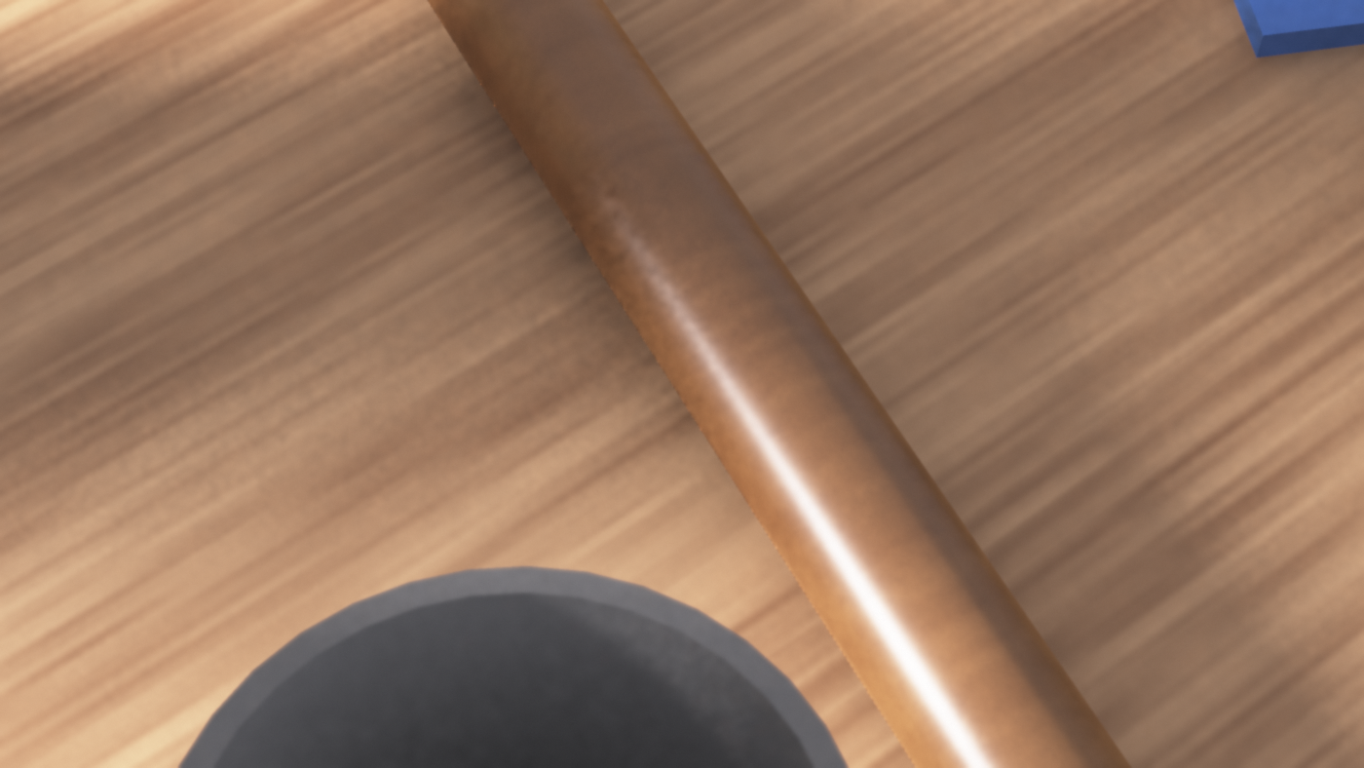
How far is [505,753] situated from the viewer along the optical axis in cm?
27.1

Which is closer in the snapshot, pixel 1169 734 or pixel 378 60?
pixel 1169 734

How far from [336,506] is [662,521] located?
0.050m

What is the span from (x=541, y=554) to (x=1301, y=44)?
0.165m

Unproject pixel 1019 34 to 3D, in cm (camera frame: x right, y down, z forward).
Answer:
(5.9, -6.1, 44.2)

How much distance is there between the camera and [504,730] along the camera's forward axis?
267 millimetres

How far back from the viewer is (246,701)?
241mm

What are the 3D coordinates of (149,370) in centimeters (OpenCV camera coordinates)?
(-8.5, -0.2, 39.9)

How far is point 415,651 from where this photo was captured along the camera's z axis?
0.252 meters

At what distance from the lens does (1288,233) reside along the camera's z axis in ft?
1.371

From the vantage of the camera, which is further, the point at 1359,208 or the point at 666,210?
the point at 1359,208

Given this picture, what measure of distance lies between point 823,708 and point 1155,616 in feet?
0.173

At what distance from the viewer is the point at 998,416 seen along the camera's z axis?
1.301 ft

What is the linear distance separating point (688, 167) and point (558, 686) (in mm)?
148

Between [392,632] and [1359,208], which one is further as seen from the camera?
[1359,208]

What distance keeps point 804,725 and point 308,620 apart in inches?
5.92

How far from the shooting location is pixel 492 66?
412 mm

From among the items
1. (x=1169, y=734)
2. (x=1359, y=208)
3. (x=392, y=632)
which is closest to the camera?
(x=392, y=632)

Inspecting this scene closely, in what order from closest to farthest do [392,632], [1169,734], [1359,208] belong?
[392,632], [1169,734], [1359,208]

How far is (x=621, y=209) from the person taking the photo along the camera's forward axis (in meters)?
0.390

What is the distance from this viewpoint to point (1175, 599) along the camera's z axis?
37.8 centimetres

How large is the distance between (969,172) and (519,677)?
18.9 cm

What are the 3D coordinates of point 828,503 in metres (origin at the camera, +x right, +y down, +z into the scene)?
(0.021, 0.017, 0.359)
